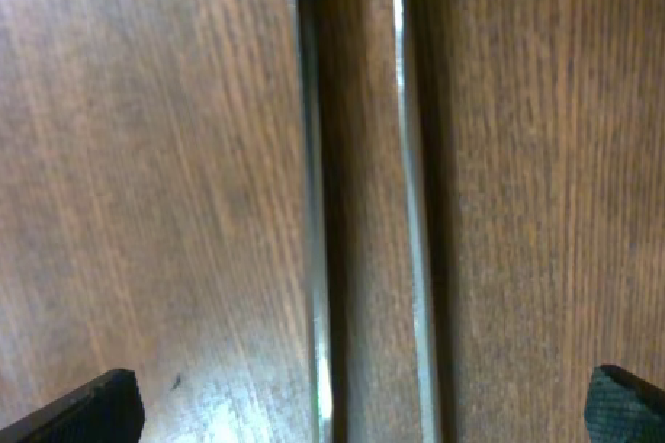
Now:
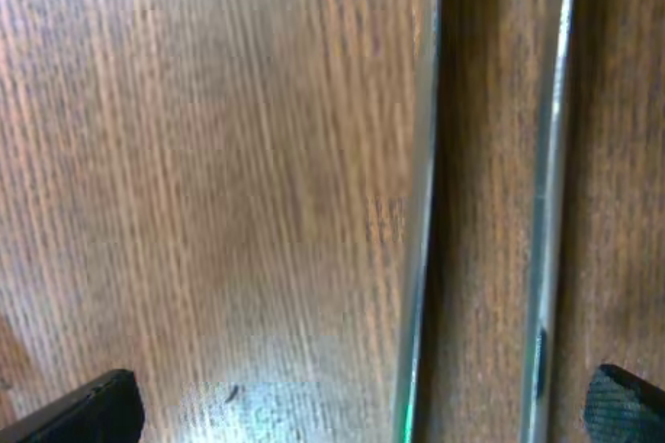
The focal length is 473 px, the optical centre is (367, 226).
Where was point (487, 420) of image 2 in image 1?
[397, 389]
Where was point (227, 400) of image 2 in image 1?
[172, 388]
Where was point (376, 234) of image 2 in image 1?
[285, 235]
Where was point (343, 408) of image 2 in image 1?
[273, 387]
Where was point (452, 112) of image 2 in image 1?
[336, 128]
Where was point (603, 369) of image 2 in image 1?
on the gripper
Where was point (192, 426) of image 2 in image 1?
hidden
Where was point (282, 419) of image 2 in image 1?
[221, 401]
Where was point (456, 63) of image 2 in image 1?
[335, 87]
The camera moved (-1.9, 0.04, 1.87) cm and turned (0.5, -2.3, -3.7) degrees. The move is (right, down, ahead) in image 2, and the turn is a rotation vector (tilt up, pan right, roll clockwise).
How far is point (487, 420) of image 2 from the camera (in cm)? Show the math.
In image 1: (397, 389)
Lens distortion: small
With the camera's turn undone = (397, 389) rotated by (-0.5, 2.3, 3.7) degrees = (405, 396)
Shift in x = 405 - 487 = -82 px
Pixels from centre = 405 - 367 = 38 px
Depth = (focal length * move right - pixels from centre * move ahead) / shift = (473 * (-1.9) - 38 * 1.87) / (-82) = (-898.7 - 71.06) / (-82) = -969.76 / (-82) = 11.8 cm
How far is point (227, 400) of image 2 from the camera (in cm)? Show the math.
In image 1: (172, 388)
Lens distortion: small
With the camera's turn undone = (172, 388) rotated by (-0.5, 2.3, 3.7) degrees = (183, 378)
Shift in x = 183 - 227 = -44 px
Pixels from centre = 183 - 367 = -184 px
Depth = (focal length * move right - pixels from centre * move ahead) / shift = (473 * (-1.9) - (-184) * 1.87) / (-44) = (-898.7 - (-344.08)) / (-44) = -554.62 / (-44) = 12.6 cm
